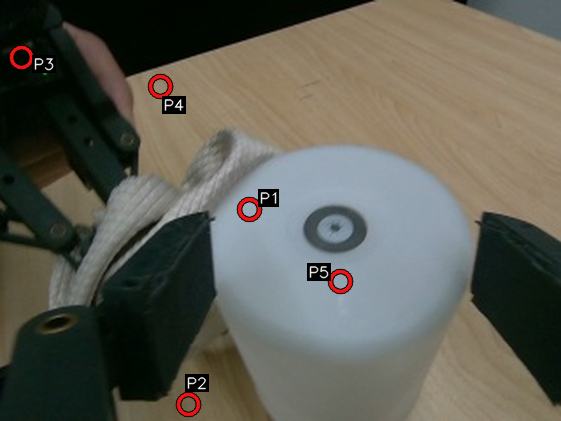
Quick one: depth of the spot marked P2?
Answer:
20.3 centimetres.
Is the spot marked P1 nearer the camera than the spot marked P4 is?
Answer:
Yes.
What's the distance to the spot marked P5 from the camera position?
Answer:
10.4 centimetres.
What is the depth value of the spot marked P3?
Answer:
14.5 centimetres.
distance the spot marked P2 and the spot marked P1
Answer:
13.3 centimetres.
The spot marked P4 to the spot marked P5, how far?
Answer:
40.1 centimetres.
